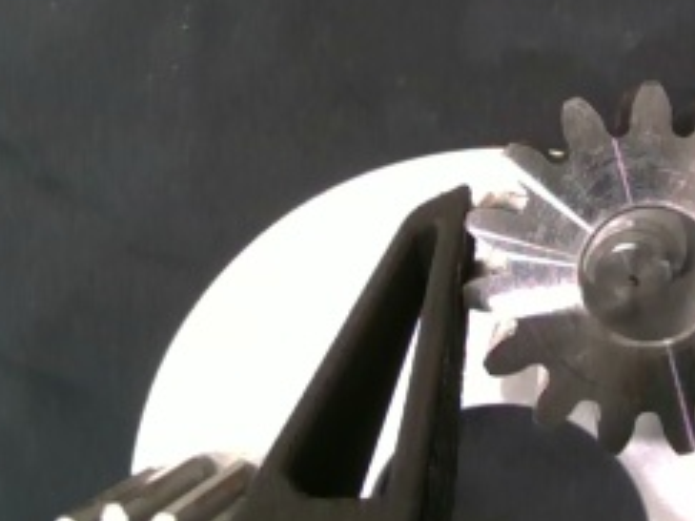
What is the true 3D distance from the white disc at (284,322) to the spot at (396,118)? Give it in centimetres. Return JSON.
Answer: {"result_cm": 4.1}
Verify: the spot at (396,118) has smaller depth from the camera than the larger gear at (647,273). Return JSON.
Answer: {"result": false}
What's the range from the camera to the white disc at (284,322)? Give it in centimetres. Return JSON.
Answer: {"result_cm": 17.0}
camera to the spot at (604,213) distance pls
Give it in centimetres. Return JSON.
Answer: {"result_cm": 10.1}
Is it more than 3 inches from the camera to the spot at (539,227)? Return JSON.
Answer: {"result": true}
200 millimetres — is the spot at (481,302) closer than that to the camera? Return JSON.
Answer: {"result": true}
